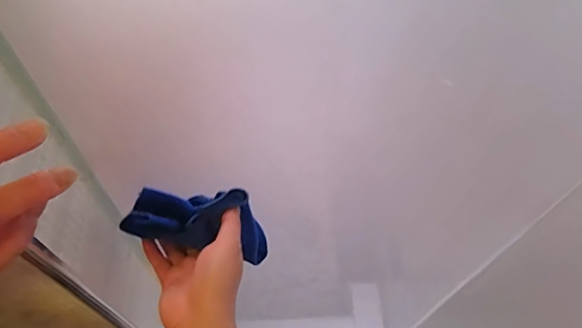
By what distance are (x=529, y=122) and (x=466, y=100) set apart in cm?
18.4

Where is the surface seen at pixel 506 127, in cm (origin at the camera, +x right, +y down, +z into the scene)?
(58.9, -9.9, 124.7)

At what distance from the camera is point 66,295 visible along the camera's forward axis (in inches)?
55.58

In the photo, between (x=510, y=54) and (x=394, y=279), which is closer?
(x=510, y=54)

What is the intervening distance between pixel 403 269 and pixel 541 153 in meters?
0.510

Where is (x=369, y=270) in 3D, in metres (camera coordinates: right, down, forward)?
(0.250, 0.337, 1.447)

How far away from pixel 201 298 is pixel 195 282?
17 millimetres

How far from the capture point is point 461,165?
4.367 ft

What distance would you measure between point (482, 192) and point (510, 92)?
0.282 metres

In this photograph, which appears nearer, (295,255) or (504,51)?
(504,51)

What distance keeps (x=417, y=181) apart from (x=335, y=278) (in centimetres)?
41.4

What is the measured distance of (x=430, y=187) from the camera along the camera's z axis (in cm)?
139.5

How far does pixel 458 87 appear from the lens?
1313 millimetres

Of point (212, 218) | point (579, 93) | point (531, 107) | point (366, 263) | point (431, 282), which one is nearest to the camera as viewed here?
point (212, 218)

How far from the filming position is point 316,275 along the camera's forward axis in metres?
1.524

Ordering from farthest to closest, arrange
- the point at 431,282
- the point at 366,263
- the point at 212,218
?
the point at 366,263
the point at 431,282
the point at 212,218

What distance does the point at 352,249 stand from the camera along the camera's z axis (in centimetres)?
149.1

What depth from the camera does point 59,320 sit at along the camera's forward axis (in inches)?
55.05

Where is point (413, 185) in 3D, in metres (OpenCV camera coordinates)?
(0.384, 0.068, 1.426)

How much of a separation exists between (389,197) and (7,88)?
127.3 centimetres

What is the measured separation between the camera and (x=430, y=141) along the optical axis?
4.572ft

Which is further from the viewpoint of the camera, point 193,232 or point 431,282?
point 431,282

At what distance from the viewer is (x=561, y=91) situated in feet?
3.647
